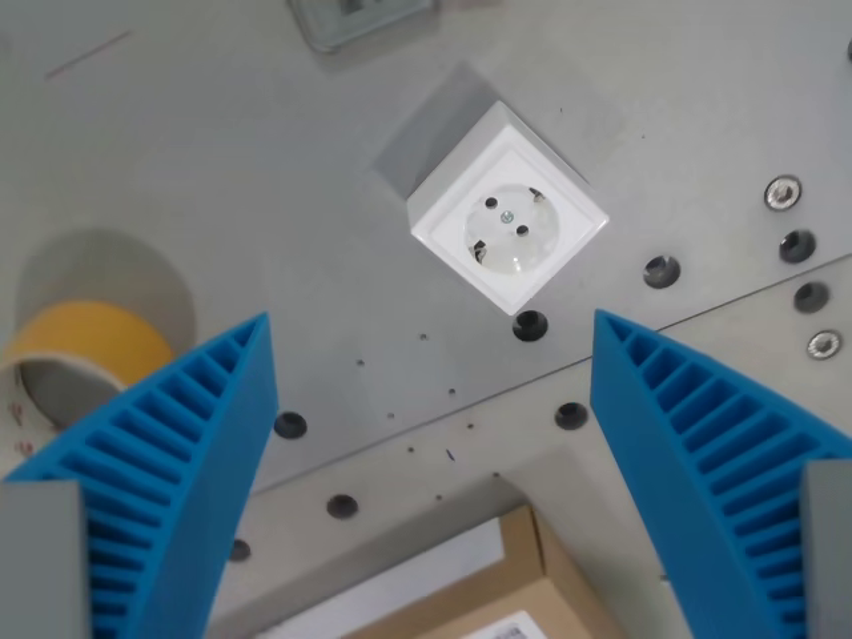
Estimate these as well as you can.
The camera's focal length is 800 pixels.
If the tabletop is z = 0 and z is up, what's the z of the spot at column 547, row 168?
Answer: 1.8 inches
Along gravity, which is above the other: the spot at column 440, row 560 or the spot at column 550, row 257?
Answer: the spot at column 550, row 257
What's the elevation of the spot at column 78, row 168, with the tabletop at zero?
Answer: 0.0 inches
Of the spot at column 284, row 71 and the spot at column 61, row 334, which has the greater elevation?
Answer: the spot at column 61, row 334
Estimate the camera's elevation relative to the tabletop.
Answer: 14.6 inches
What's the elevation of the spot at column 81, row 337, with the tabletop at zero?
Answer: 1.4 inches
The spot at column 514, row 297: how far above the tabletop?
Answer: 2.0 inches
